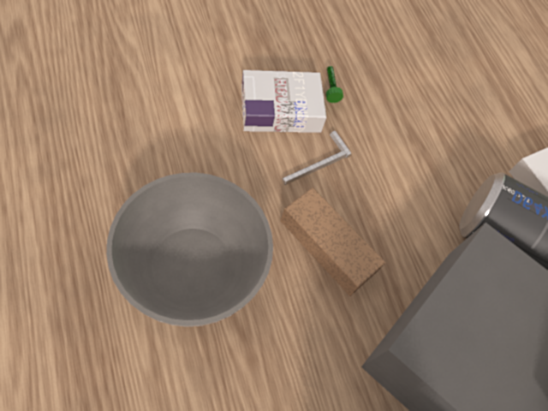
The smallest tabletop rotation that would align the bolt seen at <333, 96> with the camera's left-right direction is 85°.
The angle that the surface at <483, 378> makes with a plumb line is 90°.
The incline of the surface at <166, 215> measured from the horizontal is 51°.
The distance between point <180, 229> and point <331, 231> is 104 mm.
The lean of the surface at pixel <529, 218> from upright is 67°.
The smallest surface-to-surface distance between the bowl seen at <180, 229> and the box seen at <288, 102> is 70 mm.
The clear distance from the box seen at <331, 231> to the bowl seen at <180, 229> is 25 mm.
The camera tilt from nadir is 28°.
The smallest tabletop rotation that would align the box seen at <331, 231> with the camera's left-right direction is 48°.
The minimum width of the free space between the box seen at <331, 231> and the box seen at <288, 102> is 61 mm.
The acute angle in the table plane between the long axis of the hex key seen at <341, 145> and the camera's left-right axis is 30°.
